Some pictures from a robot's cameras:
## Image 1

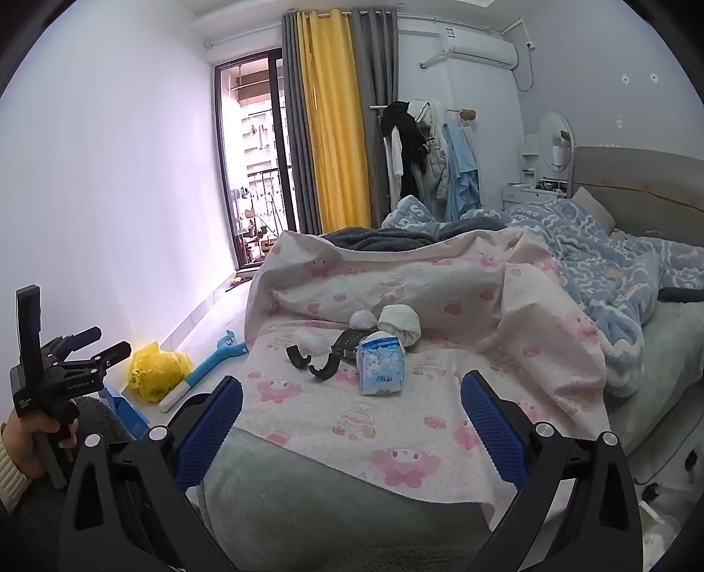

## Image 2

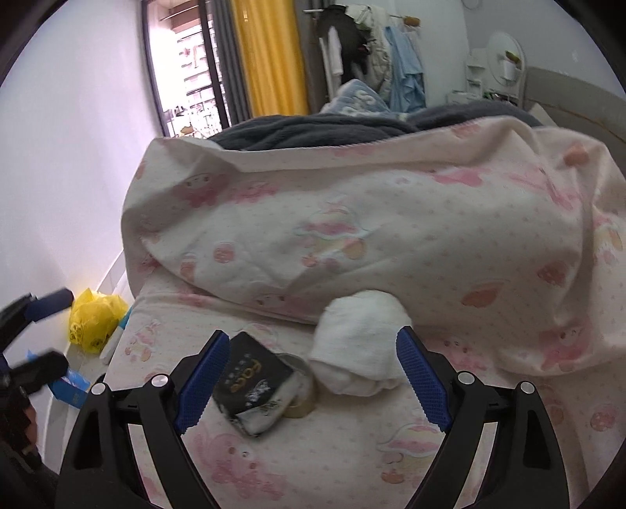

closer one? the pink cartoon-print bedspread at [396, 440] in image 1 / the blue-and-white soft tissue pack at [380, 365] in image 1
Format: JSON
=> {"result": "pink cartoon-print bedspread"}
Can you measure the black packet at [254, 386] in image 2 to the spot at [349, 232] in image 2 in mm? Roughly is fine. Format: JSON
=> {"result_mm": 121}
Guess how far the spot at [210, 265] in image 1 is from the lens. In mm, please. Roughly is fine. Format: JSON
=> {"result_mm": 1971}
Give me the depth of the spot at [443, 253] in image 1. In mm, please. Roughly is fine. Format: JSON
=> {"result_mm": 482}
